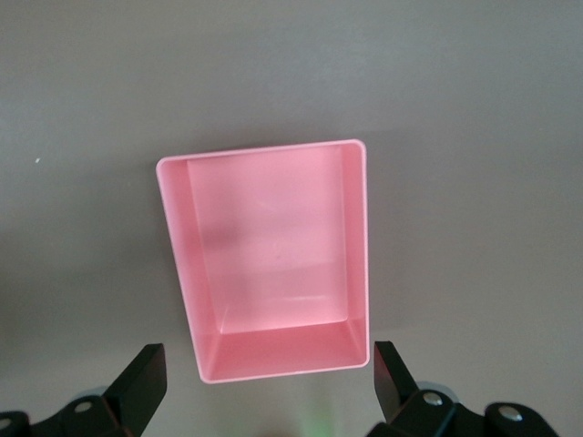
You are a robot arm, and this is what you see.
Please give the three-axis offset from the jaws to the pink bin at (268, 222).

23 millimetres left, 13 millimetres up, 369 millimetres forward

